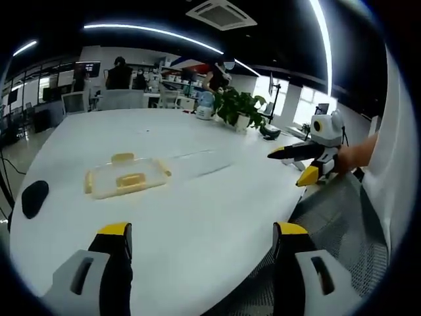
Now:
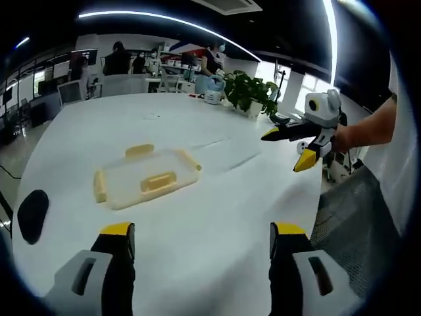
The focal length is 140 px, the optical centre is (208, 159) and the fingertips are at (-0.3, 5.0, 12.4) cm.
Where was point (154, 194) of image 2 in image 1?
[127, 190]
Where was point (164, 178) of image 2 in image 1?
[134, 177]
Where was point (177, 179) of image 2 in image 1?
[146, 180]
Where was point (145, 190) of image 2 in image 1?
[119, 186]
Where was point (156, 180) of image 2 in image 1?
[127, 179]
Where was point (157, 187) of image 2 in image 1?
[129, 184]
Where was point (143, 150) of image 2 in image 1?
[125, 157]
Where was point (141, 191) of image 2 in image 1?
[116, 186]
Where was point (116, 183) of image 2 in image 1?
[101, 181]
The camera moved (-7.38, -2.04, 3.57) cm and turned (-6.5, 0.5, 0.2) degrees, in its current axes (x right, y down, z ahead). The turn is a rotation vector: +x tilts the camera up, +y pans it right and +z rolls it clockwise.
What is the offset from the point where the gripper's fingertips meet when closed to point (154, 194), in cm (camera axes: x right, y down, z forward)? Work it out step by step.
Match in image 1: (127, 190)
Lens distortion: too large to triangulate
Depth by eye ~ 19.7 cm
Right of the camera ~ -8.1 cm
Down from the camera ~ 5.3 cm
Offset = (right, down, depth) - fingertips = (-8.1, 5.3, 19.7) - (-0.3, 5.0, 12.4) = (-7.8, 0.3, 7.3) cm
Is that point where the fingertips would close? no
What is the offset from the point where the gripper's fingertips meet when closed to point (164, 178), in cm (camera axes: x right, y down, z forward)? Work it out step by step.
Match in image 1: (134, 177)
Lens distortion: too large to triangulate
Depth by eye ~ 19.9 cm
Right of the camera ~ -6.4 cm
Down from the camera ~ 2.8 cm
Offset = (right, down, depth) - fingertips = (-6.4, 2.8, 19.9) - (-0.3, 5.0, 12.4) = (-6.1, -2.2, 7.5) cm
Is that point where the fingertips would close? no
